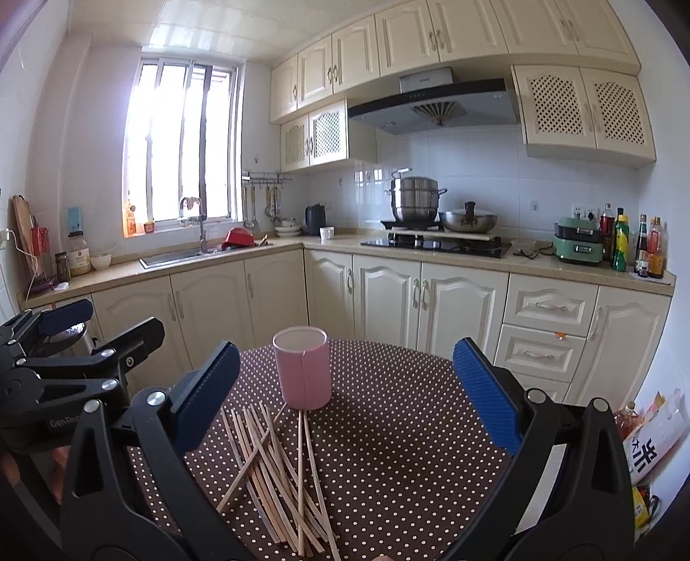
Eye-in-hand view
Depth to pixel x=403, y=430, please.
About 34.5 centimeters
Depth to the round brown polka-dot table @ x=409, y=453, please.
About 29.7 centimeters
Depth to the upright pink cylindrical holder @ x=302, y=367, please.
About 37.5 centimeters
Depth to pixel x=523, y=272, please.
About 96.7 centimeters
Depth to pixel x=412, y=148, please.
About 182.6 centimeters
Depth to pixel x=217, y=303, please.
About 140.9 centimeters
